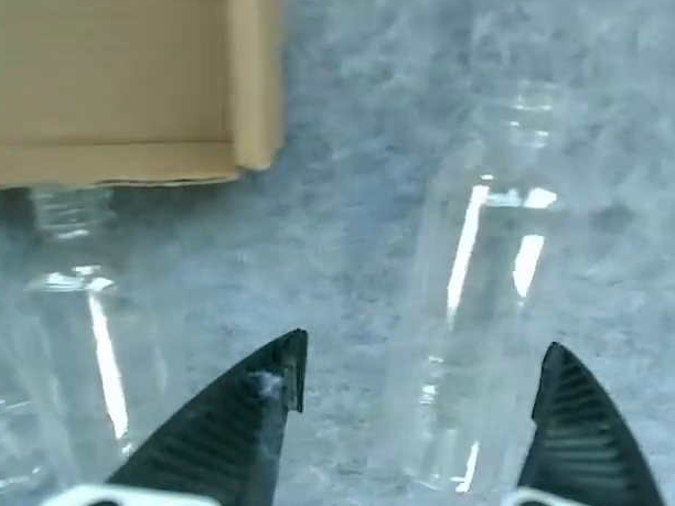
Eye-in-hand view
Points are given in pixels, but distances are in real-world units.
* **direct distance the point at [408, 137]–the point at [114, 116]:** 8 centimeters
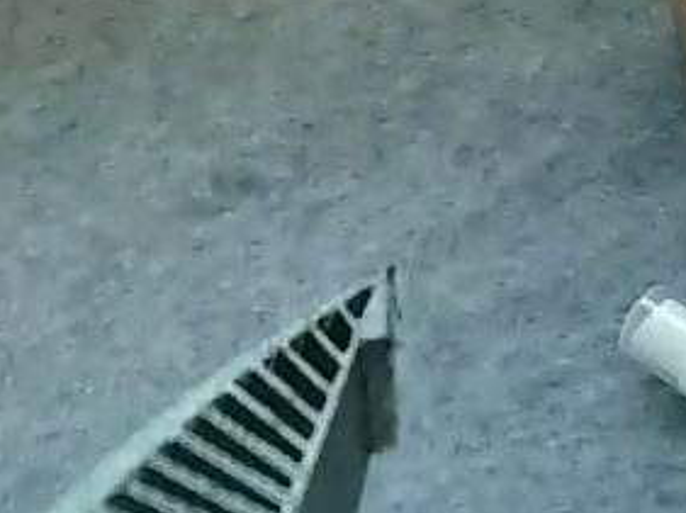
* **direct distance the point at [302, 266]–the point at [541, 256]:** 6 centimeters
